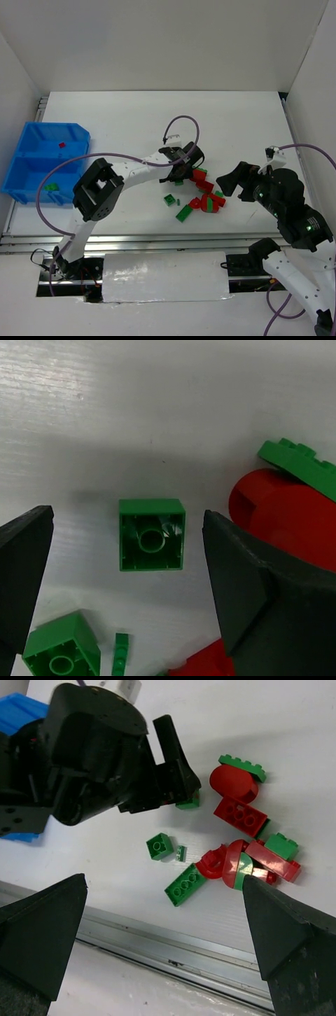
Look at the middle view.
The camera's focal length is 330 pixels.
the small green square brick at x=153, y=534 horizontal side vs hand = Right.
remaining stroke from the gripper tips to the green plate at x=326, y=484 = 0.9 centimetres.
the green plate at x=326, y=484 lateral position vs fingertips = Right by 9.0 centimetres.
